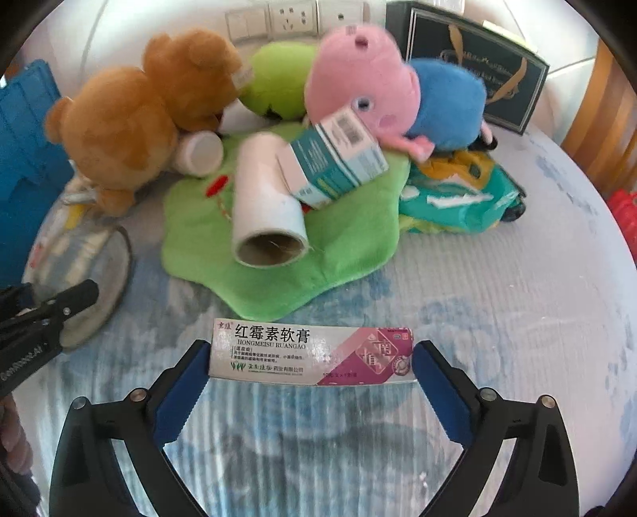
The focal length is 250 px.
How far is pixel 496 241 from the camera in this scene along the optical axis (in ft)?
0.618

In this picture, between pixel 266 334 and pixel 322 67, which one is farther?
pixel 322 67

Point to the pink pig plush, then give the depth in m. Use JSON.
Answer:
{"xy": [358, 80], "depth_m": 0.126}

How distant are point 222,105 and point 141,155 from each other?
88mm

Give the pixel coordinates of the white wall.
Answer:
(119, 31)

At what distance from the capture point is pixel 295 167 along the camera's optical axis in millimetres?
149

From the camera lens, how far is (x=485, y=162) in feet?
0.591

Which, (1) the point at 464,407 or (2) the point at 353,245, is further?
(2) the point at 353,245

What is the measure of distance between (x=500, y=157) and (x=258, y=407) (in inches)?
16.51

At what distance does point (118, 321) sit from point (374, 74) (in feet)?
0.927

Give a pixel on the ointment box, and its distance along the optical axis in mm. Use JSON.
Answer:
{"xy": [311, 351], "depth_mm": 106}

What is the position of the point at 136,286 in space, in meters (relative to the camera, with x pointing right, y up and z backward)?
(-0.161, -0.014, -0.181)

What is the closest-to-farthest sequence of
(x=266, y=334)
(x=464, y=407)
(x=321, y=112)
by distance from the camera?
(x=464, y=407), (x=266, y=334), (x=321, y=112)

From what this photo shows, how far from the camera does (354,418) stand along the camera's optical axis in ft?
0.434

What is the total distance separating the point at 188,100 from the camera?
153mm

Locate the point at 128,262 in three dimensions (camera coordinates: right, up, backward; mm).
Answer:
(-184, 9, -192)

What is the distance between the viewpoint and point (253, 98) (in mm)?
227

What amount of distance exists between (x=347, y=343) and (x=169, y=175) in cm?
28.3

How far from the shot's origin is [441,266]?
7.09 inches

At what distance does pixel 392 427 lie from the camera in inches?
5.02
